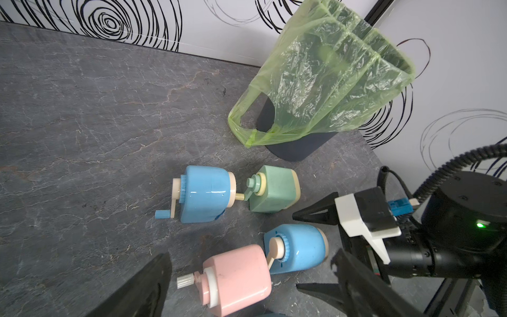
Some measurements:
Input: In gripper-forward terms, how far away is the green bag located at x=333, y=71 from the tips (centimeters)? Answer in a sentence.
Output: Along where the gripper points, the separation between its tips and the green bag located at x=333, y=71 is 19.9 centimeters.
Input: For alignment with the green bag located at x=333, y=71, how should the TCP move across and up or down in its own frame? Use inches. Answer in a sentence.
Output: Move the gripper 4.3 inches to the right and 3.1 inches up.
